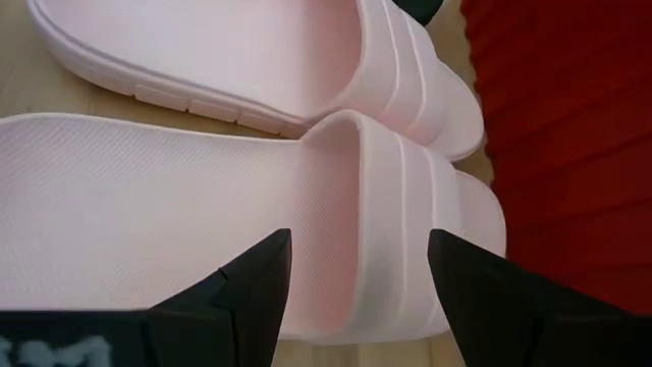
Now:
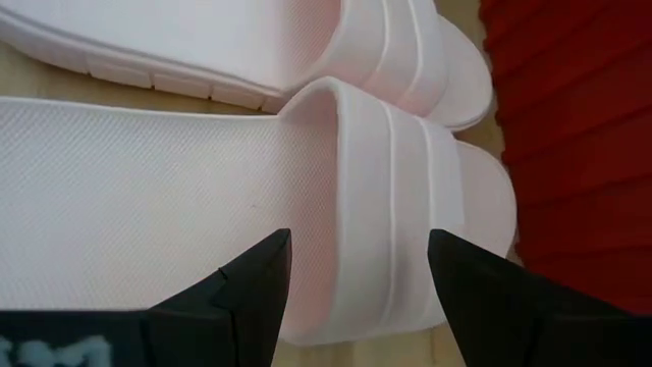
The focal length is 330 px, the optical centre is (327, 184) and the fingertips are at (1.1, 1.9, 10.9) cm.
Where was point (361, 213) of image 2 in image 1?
[376, 226]
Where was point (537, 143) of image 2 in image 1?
[524, 173]
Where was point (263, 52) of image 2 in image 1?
[284, 84]
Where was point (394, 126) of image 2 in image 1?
[404, 153]
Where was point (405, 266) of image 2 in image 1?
[414, 275]
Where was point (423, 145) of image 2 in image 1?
[428, 170]
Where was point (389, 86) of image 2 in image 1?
[398, 119]
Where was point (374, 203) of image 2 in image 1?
[387, 219]
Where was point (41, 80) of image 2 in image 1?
[87, 98]
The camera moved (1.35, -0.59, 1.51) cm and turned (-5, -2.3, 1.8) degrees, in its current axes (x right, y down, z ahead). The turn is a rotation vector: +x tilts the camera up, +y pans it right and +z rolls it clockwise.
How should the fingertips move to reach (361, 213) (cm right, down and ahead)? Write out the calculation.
Same point in image 1: (376, 226)
Lens distortion: small
With the camera's turn undone = (376, 226) rotated by (5, 2.3, -1.8) degrees = (390, 195)
Parallax in x = 390 − 361 = 29 px
Pixels from centre = 390 − 327 = 63 px
Depth = (focal length × move right − pixels from centre × move ahead) ÷ parallax = (330 × 1.35 − 63 × 1.51) ÷ 29 = (445.5 − 95.13) ÷ 29 = 350.37 ÷ 29 = 12.1 cm
Right of the camera = (x − centre x) × depth ÷ focal length = (361 − 327) × 12.1 ÷ 330 = 1.2 cm
Down from the camera = (y − centre y) × depth ÷ focal length = (213 − 184) × 12.1 ÷ 330 = 1.1 cm
From the fingertips = (right, down, depth) − fingertips = (1.2, 1.1, 12.1) − (1.1, 1.9, 10.9) = (0.1, -0.8, 1.2) cm
Would the fingertips close on that exact spot? maybe
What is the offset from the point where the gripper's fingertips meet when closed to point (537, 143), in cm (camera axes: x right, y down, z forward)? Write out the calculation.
Same point in image 1: (524, 173)
Lens distortion: small
With the camera's turn undone = (524, 173) rotated by (5, 2.3, -1.8) degrees = (543, 137)
Parallax in x = 543 − 537 = 6 px, too small to triangulate
Depth by eye ≈ 20.6 cm
Right of the camera ≈ 13.3 cm
Down from the camera ≈ -2.6 cm
From the fingertips = (right, down, depth) − fingertips = (13.3, -2.6, 20.6) − (1.1, 1.9, 10.9) = (12.2, -4.5, 9.7) cm
Would the fingertips close on that exact spot? no
